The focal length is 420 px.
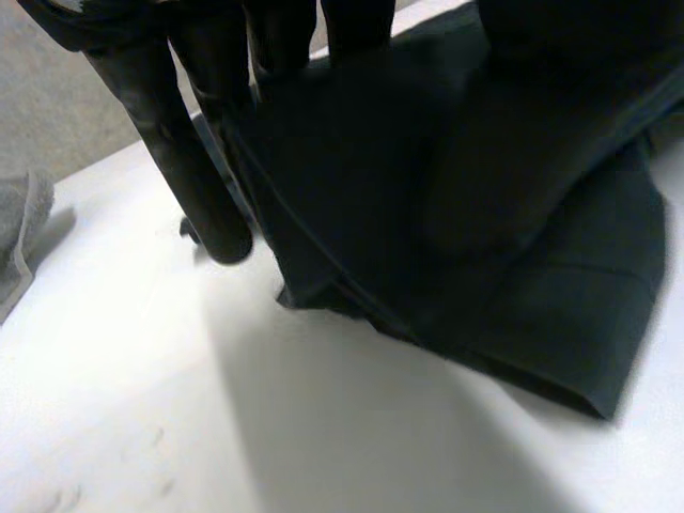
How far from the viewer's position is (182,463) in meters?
0.145

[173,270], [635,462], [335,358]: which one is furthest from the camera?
[173,270]

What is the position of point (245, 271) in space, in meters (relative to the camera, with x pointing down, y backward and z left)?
(0.006, -0.227, 0.053)

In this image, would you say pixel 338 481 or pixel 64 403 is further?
pixel 64 403

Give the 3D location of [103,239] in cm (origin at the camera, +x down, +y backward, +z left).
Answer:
(-1.6, -33.9, 19.5)

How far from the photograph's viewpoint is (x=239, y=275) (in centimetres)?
22.6

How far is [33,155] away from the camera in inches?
22.66

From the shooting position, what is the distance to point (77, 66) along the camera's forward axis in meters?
0.552

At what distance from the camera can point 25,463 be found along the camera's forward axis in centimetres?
17.1

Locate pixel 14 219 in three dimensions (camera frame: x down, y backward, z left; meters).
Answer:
(-0.032, -0.326, 0.258)

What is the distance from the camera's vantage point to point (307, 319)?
18.0cm

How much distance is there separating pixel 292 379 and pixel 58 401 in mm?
124

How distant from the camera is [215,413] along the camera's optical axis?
0.157 m

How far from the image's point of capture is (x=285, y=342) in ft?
0.570

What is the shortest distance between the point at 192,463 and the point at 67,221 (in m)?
0.366

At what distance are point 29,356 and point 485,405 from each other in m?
0.249

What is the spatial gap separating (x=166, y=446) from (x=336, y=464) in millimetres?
69

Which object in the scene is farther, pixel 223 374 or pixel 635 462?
pixel 223 374

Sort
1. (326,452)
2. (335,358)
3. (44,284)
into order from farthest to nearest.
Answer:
1. (44,284)
2. (335,358)
3. (326,452)

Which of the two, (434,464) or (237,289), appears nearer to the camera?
(434,464)

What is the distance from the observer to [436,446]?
0.121 meters
